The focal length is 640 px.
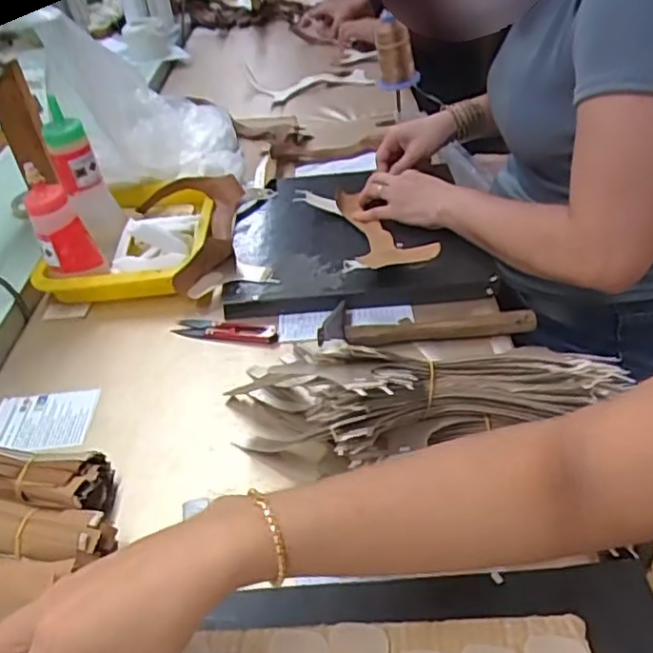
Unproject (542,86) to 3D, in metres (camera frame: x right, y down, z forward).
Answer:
(0.216, -0.240, 0.639)

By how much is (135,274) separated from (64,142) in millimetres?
167

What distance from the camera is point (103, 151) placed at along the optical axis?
2.778 ft

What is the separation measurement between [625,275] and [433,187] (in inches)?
10.04

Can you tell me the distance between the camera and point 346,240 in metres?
0.770

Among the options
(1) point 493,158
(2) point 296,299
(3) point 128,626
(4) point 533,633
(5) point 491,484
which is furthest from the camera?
(1) point 493,158

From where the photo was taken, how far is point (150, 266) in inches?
28.60

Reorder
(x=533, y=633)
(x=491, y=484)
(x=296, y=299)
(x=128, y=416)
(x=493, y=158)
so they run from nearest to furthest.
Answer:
(x=491, y=484) < (x=533, y=633) < (x=128, y=416) < (x=296, y=299) < (x=493, y=158)

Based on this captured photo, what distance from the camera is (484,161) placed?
3.472 feet

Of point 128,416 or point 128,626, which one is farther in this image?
point 128,416

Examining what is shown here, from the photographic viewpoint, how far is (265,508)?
324 millimetres

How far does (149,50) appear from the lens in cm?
145.9

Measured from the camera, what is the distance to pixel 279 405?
0.582m

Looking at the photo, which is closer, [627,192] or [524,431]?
[524,431]

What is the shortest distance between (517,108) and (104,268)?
1.609ft

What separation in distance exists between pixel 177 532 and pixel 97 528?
16.4cm

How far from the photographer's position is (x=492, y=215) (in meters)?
0.661

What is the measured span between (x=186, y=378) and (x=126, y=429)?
0.260 feet

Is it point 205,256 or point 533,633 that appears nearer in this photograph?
point 533,633

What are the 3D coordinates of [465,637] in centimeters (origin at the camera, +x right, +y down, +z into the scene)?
(8.1, 18.1, 37.2)

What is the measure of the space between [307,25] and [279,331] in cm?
116.6

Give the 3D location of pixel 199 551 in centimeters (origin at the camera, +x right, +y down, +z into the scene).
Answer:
(-6.2, 10.9, 31.0)

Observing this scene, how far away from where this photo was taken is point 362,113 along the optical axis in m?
1.122
